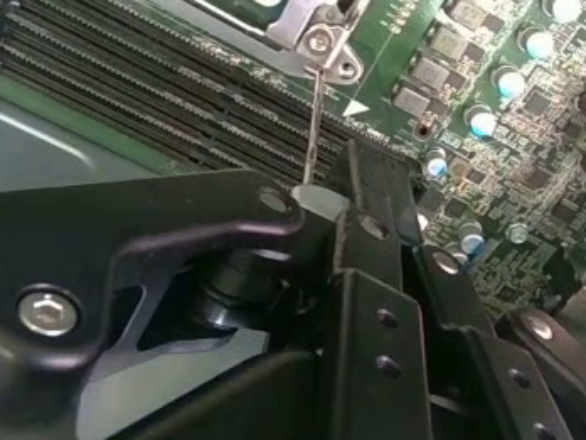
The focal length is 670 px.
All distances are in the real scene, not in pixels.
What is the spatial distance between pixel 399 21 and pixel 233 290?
4.93 inches

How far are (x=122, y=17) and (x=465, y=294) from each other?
5.61 inches

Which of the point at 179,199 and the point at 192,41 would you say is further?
the point at 192,41

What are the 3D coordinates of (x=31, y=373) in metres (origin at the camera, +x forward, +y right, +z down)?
(0.067, -0.026, 0.015)

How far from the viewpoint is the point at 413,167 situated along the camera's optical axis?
8.80 inches

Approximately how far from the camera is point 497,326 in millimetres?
116

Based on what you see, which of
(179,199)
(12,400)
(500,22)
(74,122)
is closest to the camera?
(12,400)

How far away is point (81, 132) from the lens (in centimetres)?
22.7

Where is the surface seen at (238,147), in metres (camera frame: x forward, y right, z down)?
(0.226, -0.018, -0.025)

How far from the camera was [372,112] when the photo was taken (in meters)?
0.22

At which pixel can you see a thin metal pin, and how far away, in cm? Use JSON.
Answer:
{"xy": [315, 125], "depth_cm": 21.3}

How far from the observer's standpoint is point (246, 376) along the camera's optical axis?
82 millimetres

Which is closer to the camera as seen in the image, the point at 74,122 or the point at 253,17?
the point at 253,17

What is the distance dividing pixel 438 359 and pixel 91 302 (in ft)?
0.18

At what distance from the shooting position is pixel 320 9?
0.20 metres

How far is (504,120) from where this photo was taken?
21.7 cm

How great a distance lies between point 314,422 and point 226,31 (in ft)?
0.51

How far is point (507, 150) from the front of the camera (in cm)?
22.2
